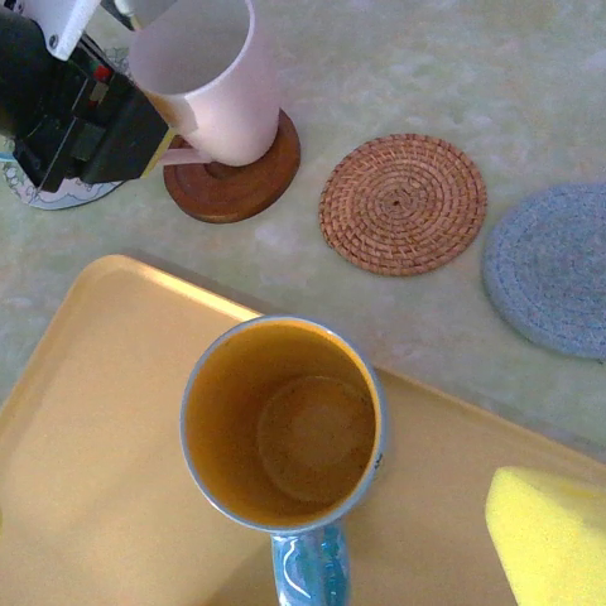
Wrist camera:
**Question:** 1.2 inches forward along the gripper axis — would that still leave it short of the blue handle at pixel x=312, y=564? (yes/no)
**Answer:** Yes.

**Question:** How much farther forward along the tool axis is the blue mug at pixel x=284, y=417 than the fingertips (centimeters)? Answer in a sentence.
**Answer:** The approach depth from the fingertips to the blue mug at pixel x=284, y=417 is about 17.6 centimeters.

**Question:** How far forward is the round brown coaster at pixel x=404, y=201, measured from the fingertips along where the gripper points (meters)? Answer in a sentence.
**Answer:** The forward distance from the fingertips along the gripper's pointing direction to the round brown coaster at pixel x=404, y=201 is 0.260 meters.

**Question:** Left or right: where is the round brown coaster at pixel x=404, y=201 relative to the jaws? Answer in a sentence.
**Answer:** Compared with the jaws, the round brown coaster at pixel x=404, y=201 is off to the right.

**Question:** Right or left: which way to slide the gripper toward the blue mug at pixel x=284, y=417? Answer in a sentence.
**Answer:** For alignment with the blue mug at pixel x=284, y=417, the direction of travel is right.

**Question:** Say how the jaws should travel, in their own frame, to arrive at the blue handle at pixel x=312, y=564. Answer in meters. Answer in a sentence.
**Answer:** In the gripper's frame, the offset from the fingertips to the blue handle at pixel x=312, y=564 is 0.028 meters to the right, 0.097 meters down and 0.059 meters forward.

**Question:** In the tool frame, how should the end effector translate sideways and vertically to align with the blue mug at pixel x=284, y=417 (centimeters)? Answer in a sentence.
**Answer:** The in-plane displacement from the gripper axis to the blue mug at pixel x=284, y=417 amounts to 3.0 centimeters to the right and 11.7 centimeters down.

